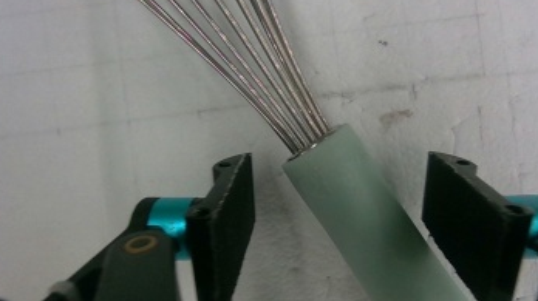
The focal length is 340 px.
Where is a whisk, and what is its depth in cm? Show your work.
Location: (269, 82)
Edges: (212, 66), (273, 4)
Span in pixels = √((273 - 212)² + (66 - 4)²) = 87 px
True span ≈ 2.9 cm
Depth = focal length · true span / span in pixels = 340 · 2.9 / 87 = 11.3 cm
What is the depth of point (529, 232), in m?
0.062
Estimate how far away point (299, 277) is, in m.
0.111
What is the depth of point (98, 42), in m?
0.111
